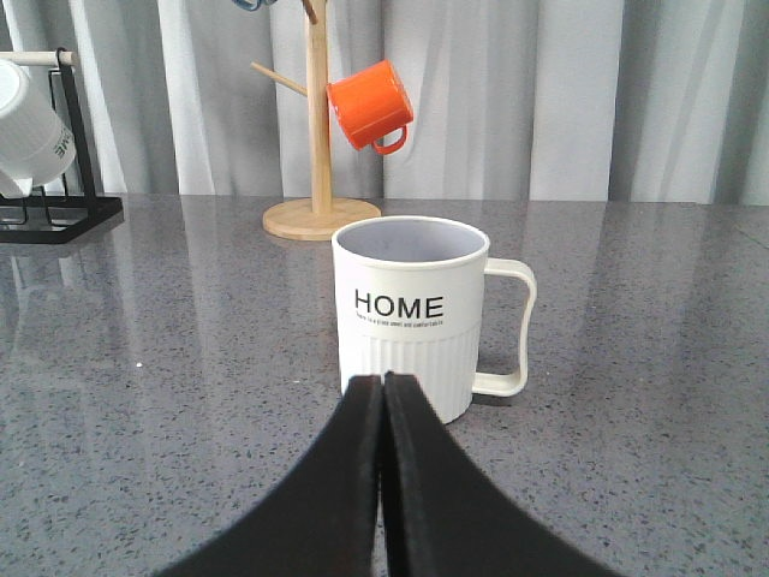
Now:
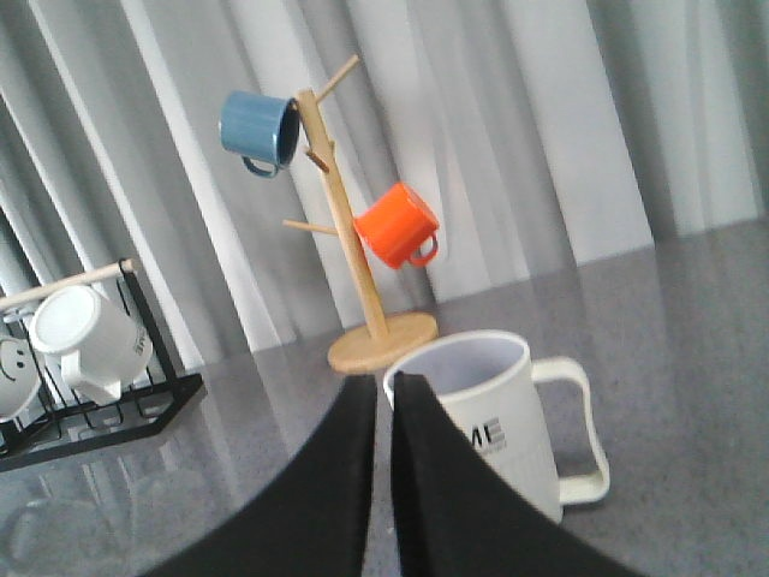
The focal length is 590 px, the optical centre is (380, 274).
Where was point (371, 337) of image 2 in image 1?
[313, 210]
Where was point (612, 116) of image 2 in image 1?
[613, 59]
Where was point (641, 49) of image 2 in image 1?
[662, 0]
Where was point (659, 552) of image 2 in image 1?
[554, 452]
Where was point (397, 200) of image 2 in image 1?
[379, 77]
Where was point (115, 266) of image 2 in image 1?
[52, 54]
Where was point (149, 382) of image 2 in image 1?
[63, 193]
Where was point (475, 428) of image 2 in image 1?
[417, 298]
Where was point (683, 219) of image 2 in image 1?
[640, 186]
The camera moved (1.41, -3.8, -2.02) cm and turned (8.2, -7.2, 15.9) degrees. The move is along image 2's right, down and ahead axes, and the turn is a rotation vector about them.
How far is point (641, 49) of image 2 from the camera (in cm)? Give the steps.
In image 1: (662, 0)
Lens distortion: small
With the camera's turn undone = (662, 0) rotated by (-8.2, 7.2, -15.9) degrees = (660, 8)
Shift in y = 8 - 49 = -41 px
Pixels from centre = 8 - 274 = -266 px
Depth = (focal length * move down - pixels from centre * move ahead) / shift = (590 * (-3.8) - (-266) * (-2.02)) / (-41) = (-2242 - 537.32) / (-41) = -2779.32 / (-41) = 67.8 cm
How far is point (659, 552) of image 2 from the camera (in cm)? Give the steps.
In image 1: (554, 452)
Lens distortion: small
With the camera's turn undone = (554, 452) rotated by (-8.2, 7.2, -15.9) degrees = (709, 488)
Shift in y = 488 - 552 = -64 px
Pixels from centre = 488 - 274 = 214 px
Depth = (focal length * move down - pixels from centre * move ahead) / shift = (590 * (-3.8) - 214 * (-2.02)) / (-64) = (-2242 - (-432.28)) / (-64) = -1809.72 / (-64) = 28.3 cm
